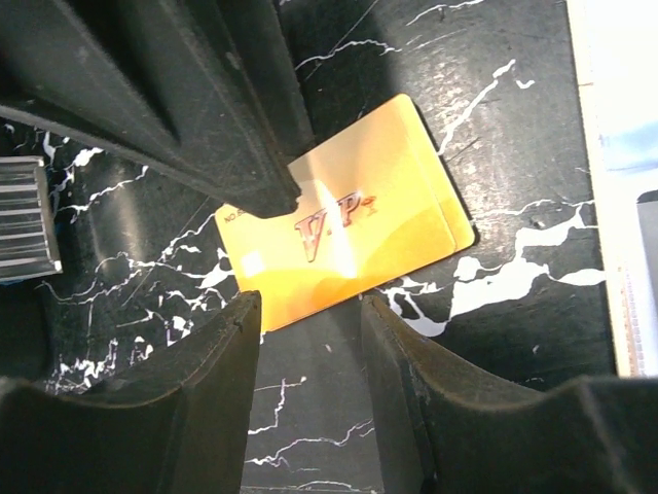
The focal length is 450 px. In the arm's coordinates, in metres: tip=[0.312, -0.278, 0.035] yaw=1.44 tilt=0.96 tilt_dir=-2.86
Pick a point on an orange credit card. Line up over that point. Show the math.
Orange credit card: at (351, 232)
Spot straight below the gripper: (329, 298)
Offset right in the picture ≈ 0.009 m
Offset up in the picture ≈ 0.024 m
Picture right, in the arm's axes = (cos(yaw), sin(yaw)) = (cos(1.44), sin(1.44)) = (0.130, 0.991)
Picture up, in the arm's axes = (-sin(yaw), cos(yaw)) = (-0.991, 0.130)
Move = offset right × picture right + offset up × picture up = 0.009 × (0.130, 0.991) + 0.024 × (-0.991, 0.130) = (-0.023, 0.012) m
New position = tip + move = (0.312, -0.278) + (-0.023, 0.012) = (0.289, -0.266) m
Distance to move = √((-0.023)² + 0.012²) = 0.026 m
Already lined up (within 0.02 m)? 0.026 ≥ 0.02, so no
